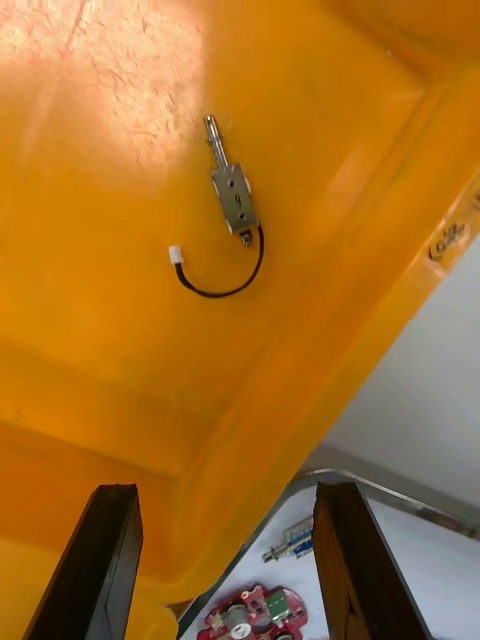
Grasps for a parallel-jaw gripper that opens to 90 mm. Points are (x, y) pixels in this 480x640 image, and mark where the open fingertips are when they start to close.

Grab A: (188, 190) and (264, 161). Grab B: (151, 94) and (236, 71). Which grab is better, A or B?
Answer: A

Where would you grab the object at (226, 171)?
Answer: [[190, 186], [262, 162]]

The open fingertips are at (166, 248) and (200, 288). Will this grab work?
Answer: No

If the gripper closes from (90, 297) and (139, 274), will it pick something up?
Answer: No

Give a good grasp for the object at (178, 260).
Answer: [[158, 278], [208, 259]]

